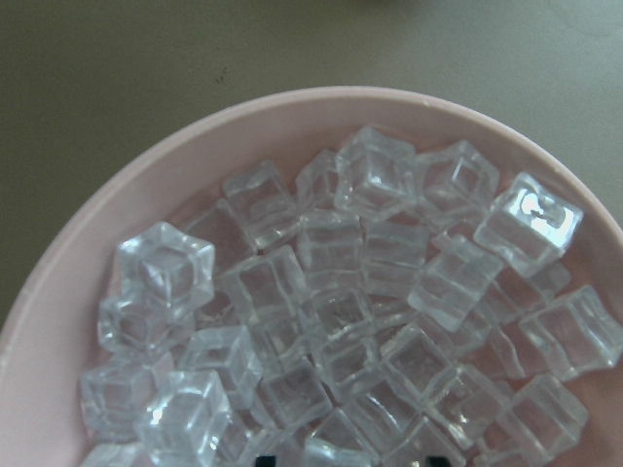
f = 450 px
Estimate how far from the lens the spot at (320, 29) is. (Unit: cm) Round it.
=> approximately 24 centimetres
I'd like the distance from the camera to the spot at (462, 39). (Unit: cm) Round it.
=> approximately 26 centimetres
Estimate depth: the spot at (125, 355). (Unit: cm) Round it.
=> approximately 15 centimetres
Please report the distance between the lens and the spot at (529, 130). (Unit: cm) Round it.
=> approximately 26 centimetres
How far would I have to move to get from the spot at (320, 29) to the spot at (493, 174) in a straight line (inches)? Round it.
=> approximately 5 inches
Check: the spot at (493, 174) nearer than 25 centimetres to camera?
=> yep
